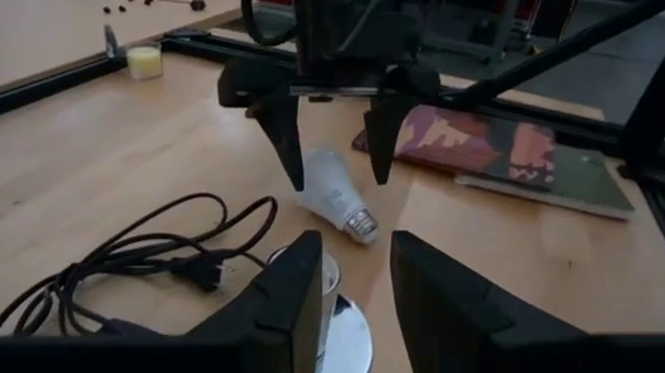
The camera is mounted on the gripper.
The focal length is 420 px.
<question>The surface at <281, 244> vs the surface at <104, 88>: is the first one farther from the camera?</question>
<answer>no</answer>
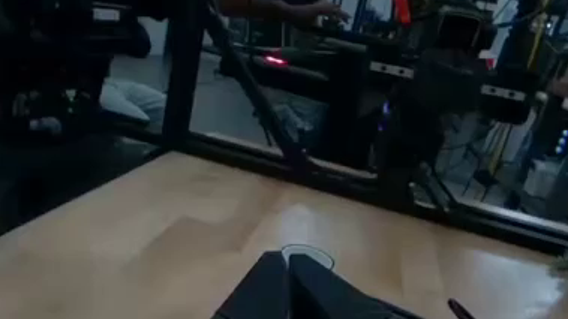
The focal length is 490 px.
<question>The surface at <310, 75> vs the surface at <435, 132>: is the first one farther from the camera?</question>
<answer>yes</answer>
